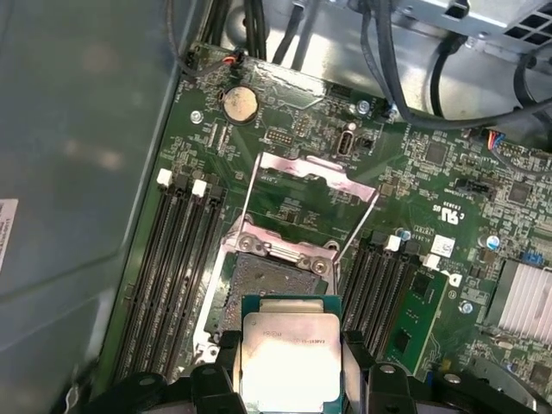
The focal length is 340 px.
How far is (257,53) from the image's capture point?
0.216 meters

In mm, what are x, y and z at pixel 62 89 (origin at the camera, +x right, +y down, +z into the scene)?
(-70, -40, 112)

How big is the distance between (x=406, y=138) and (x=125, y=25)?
0.162 meters

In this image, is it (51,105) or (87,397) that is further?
(87,397)

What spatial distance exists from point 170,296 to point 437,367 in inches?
6.88

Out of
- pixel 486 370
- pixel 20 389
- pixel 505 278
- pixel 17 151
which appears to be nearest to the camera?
pixel 17 151

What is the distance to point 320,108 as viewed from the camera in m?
0.208

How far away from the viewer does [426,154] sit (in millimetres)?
210

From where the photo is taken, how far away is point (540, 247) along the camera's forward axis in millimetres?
213

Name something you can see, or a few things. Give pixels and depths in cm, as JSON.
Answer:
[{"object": "cpu", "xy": [288, 358], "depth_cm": 14.9}]

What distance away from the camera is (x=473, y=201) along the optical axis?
0.693 feet

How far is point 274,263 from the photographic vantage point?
0.208 metres

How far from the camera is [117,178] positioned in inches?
6.77

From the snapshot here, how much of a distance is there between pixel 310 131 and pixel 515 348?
0.190m

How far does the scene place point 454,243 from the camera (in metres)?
0.213

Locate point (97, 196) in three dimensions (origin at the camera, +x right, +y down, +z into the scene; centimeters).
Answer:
(-8.1, -0.7, 15.7)

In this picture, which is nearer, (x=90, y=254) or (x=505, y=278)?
(x=90, y=254)

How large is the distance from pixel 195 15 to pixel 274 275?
162 millimetres
